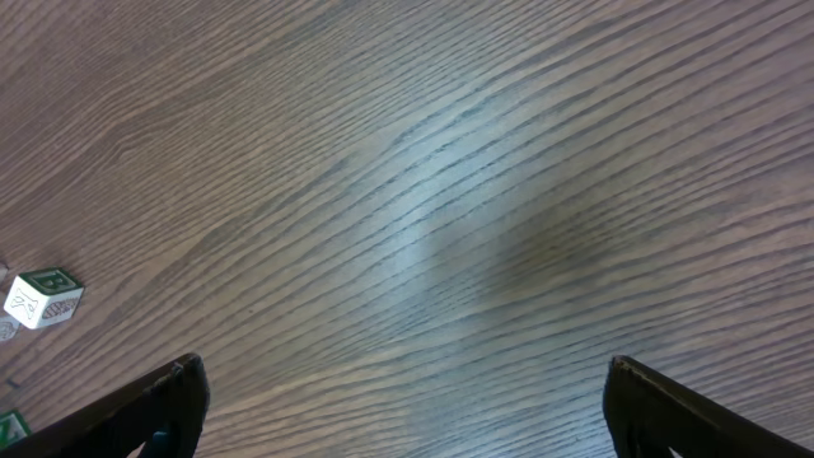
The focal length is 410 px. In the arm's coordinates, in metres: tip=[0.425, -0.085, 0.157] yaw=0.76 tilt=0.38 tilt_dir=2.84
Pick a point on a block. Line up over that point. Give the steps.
Block: pixel (46, 291)
Going straight down, the gripper lands at: (455, 257)
Offset right in the picture ≈ -0.290 m
Offset up in the picture ≈ -0.032 m
Picture right, in the arm's axes = (cos(yaw), sin(yaw)) = (cos(0.76), sin(0.76)) = (0.725, 0.689)
Picture up, in the arm's axes = (-sin(yaw), cos(yaw)) = (-0.689, 0.725)
Move = offset right · picture right + offset up · picture up = -0.290 · (0.725, 0.689) + (-0.032) · (-0.689, 0.725) = (-0.188, -0.223) m
Goal = tip + move = (0.425, -0.085) + (-0.188, -0.223) = (0.237, -0.308) m
Distance to move = √((-0.188)² + (-0.223)²) = 0.292 m
Already lined up (within 0.02 m)? 0.292 ≥ 0.02, so no
